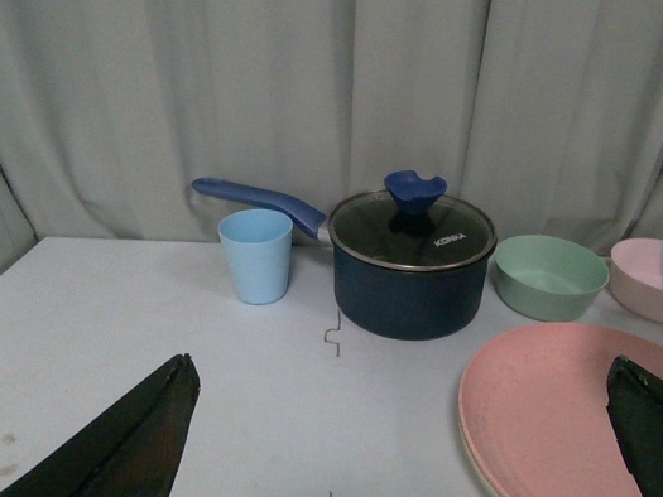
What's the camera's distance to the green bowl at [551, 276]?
581 mm

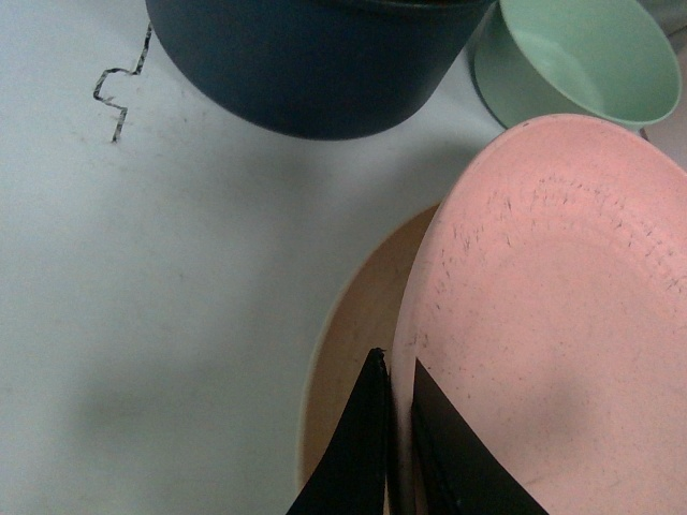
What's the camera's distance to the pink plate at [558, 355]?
144 mm

